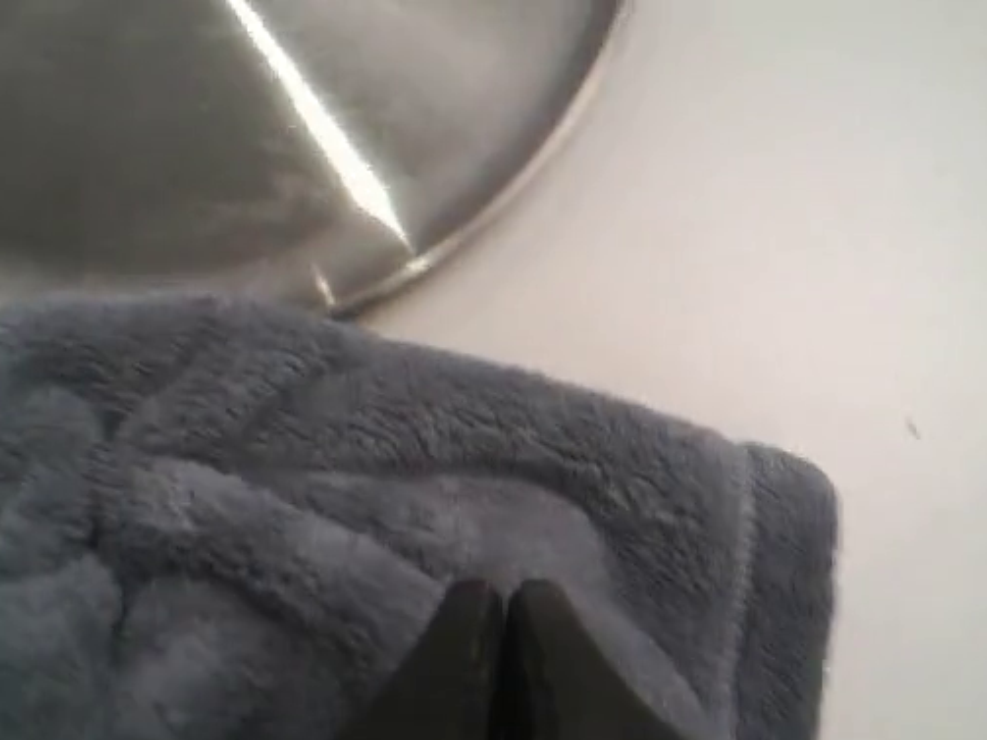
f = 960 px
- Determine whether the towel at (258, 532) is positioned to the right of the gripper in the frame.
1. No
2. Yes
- 1. No
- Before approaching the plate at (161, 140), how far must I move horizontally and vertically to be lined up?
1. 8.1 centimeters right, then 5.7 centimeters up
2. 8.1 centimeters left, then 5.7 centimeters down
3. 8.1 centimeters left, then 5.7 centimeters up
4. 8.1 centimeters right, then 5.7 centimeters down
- 3. 8.1 centimeters left, then 5.7 centimeters up
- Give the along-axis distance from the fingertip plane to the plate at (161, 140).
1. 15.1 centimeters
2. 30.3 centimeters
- 1. 15.1 centimeters
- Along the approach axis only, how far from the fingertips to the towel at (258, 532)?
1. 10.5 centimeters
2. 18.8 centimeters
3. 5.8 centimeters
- 3. 5.8 centimeters
